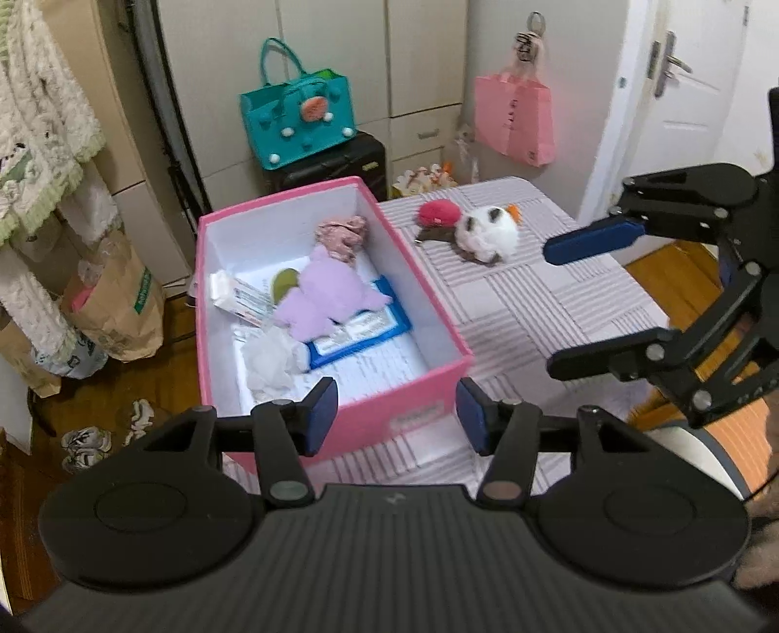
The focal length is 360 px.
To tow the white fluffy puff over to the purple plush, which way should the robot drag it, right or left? Left
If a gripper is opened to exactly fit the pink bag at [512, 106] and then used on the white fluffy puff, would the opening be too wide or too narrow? Too wide
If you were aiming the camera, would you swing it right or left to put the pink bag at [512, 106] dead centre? Right
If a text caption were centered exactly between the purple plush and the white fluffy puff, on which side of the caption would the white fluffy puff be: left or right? Right
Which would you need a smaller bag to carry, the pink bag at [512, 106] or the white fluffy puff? The white fluffy puff
